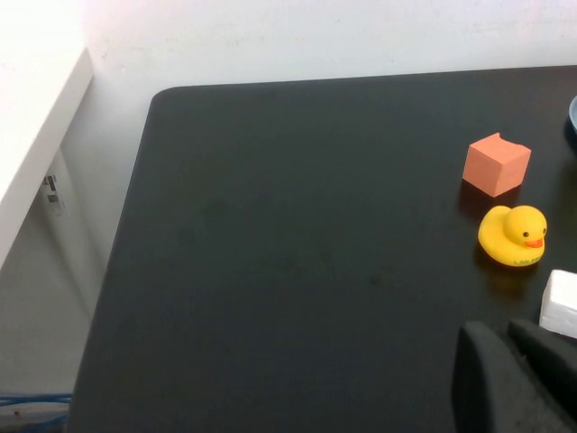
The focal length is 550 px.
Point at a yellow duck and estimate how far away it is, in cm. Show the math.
Location: (511, 234)
Opposite edges: (512, 208), (512, 265)
Apparent span = 265 - 208 = 57 px
True span ~ 4.4 cm
Distance = focal length * true span / apparent span = 550 * 4.4 / 57 = 42.5 cm
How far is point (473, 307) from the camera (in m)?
0.399
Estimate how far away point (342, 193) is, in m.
0.508
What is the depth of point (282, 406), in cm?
34.0
